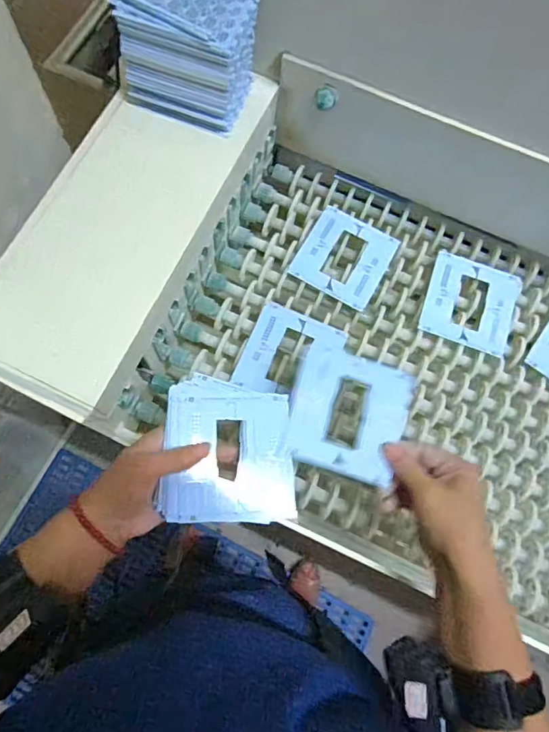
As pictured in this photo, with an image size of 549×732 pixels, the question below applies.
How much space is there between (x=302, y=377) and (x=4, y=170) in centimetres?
58.8

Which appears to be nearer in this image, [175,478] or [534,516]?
[175,478]

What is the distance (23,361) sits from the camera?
40.7 cm

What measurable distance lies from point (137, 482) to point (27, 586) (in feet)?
0.364

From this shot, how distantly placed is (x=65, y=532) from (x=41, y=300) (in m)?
0.210

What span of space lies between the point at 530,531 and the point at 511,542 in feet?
0.080

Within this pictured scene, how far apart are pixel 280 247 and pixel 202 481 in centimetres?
31.1

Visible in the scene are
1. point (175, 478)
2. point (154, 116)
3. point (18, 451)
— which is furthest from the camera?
point (18, 451)

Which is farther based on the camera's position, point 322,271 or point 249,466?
point 322,271

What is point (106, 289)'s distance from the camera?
0.431 metres

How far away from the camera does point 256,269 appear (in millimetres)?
560

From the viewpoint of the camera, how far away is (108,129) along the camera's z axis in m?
0.470

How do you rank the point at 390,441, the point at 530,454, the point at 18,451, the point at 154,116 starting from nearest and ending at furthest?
the point at 390,441 < the point at 154,116 < the point at 530,454 < the point at 18,451

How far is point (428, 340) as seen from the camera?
0.555m

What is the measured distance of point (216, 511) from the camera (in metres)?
0.394

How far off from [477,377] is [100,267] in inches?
17.38

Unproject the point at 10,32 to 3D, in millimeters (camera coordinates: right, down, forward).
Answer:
(-353, -446, 597)

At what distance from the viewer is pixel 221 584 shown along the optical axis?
43.5 cm

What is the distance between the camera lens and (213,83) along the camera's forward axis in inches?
17.00

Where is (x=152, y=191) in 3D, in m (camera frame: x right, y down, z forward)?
(-0.124, -0.175, 0.460)

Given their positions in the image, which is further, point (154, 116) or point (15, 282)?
point (154, 116)

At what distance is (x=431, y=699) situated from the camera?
1.189 ft

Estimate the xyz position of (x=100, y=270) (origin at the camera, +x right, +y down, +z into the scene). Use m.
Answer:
(-0.167, -0.091, 0.435)
